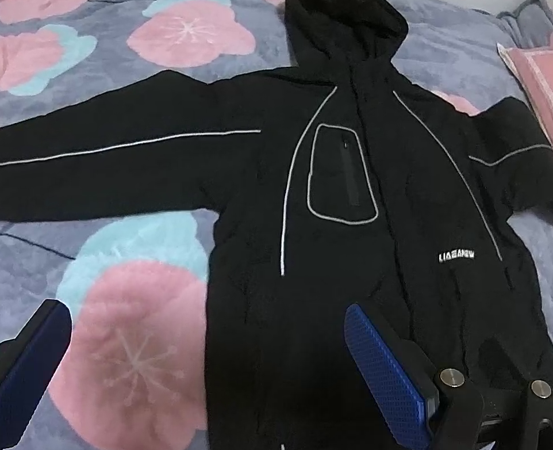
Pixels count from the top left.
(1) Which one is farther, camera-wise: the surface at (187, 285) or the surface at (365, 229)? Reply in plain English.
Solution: The surface at (365, 229) is more distant.
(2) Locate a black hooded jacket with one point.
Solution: (356, 235)
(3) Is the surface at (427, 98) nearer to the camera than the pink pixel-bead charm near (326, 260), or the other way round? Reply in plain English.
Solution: I can't find the pink pixel-bead charm in this picture.
